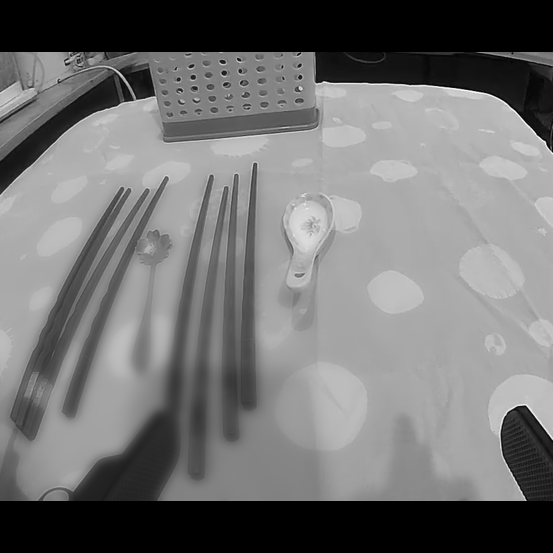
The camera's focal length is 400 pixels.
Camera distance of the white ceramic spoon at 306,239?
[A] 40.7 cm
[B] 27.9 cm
B
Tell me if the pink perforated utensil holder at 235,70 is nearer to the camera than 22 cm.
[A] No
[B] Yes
A
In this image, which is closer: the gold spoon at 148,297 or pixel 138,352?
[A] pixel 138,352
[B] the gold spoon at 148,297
A
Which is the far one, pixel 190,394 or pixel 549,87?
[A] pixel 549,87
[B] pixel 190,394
A
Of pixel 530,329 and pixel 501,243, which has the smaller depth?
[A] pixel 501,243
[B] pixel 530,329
B
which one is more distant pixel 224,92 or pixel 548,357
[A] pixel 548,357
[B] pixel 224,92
B
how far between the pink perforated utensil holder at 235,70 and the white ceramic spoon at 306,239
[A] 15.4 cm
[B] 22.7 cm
B
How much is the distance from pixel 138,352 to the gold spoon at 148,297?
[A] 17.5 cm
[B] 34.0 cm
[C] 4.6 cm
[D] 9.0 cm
C
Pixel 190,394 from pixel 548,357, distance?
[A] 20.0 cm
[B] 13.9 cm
A
